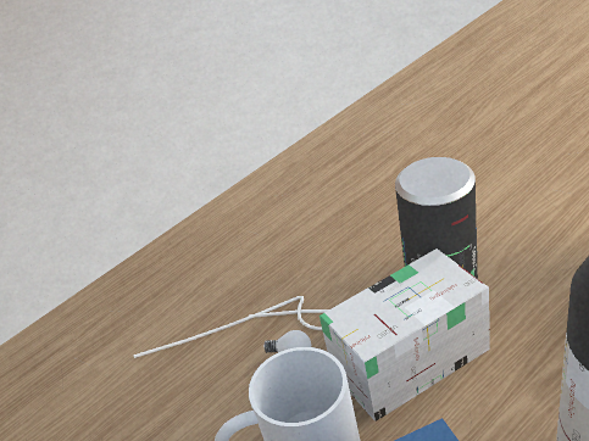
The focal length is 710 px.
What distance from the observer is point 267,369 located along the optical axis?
53.6 centimetres

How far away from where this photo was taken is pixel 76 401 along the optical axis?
643 millimetres

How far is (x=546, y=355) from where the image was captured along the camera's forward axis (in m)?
0.588

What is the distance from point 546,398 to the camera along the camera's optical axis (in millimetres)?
555

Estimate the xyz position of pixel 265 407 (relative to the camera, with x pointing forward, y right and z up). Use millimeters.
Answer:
(544, -23, -145)

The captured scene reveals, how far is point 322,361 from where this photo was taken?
0.537 m

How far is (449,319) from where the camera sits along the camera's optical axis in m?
0.552

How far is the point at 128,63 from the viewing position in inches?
112.00

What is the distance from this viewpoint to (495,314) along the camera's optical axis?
2.076 feet

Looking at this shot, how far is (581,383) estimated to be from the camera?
40.3 centimetres
